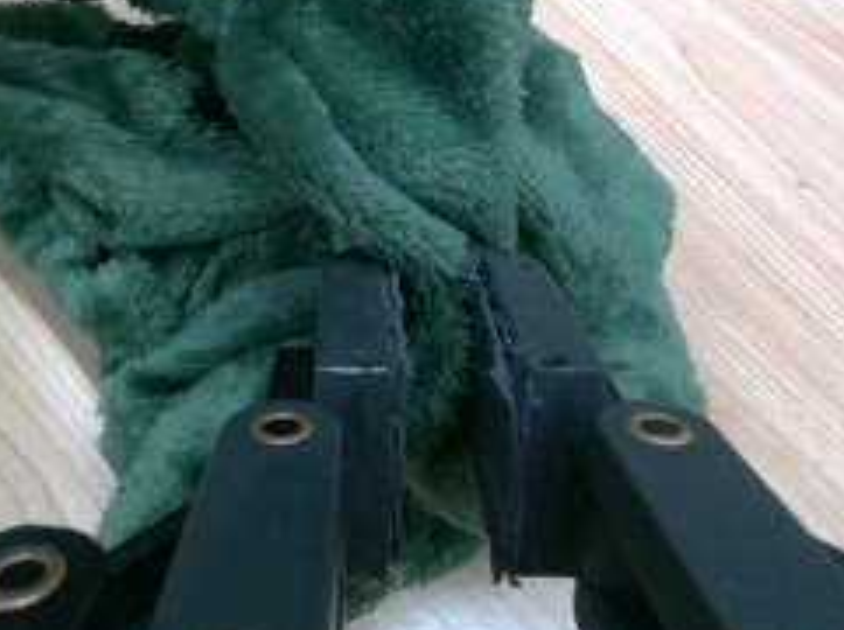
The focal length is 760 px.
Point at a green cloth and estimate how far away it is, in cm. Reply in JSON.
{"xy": [341, 106], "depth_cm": 9.9}
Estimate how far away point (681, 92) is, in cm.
22.8
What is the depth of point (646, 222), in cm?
12.5
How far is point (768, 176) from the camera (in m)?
0.215
